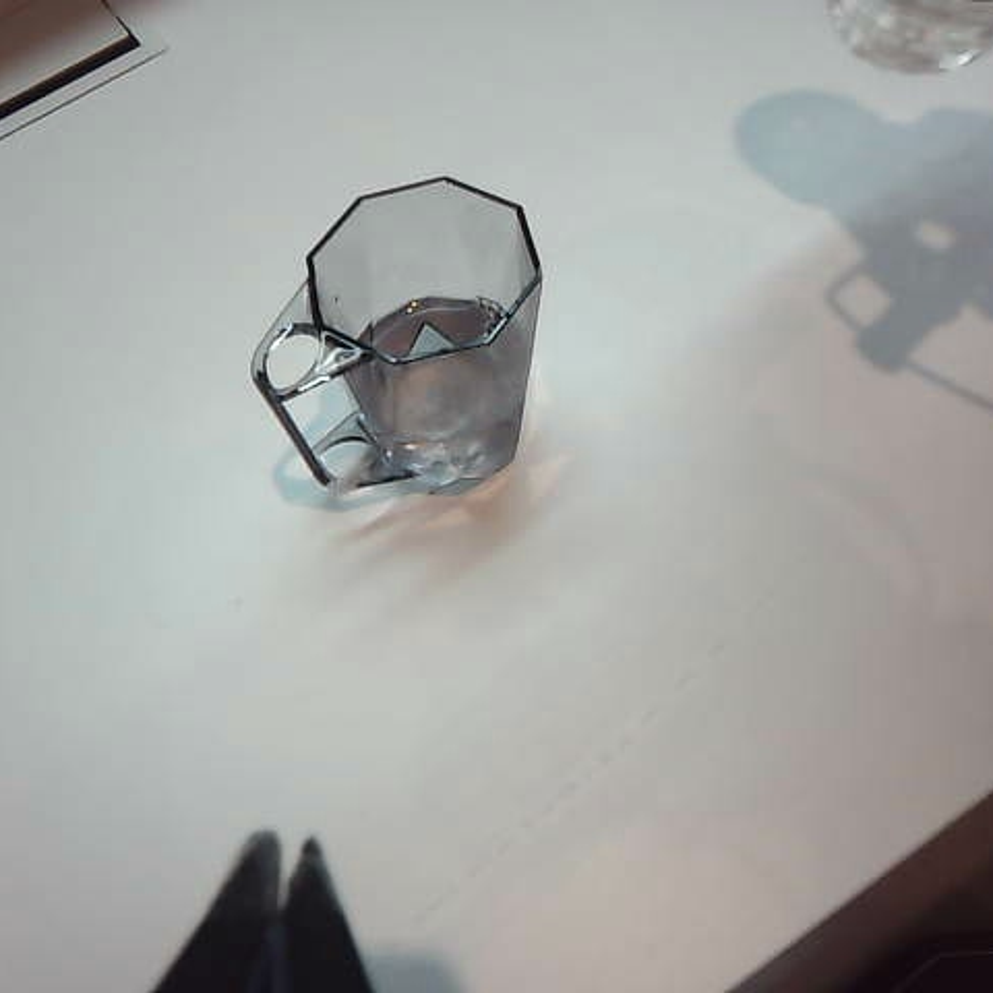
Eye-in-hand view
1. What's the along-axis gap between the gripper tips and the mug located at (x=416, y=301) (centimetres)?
30.6
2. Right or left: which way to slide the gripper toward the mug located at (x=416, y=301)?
right
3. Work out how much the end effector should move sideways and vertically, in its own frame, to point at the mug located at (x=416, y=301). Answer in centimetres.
right: 2.2, down: 3.4
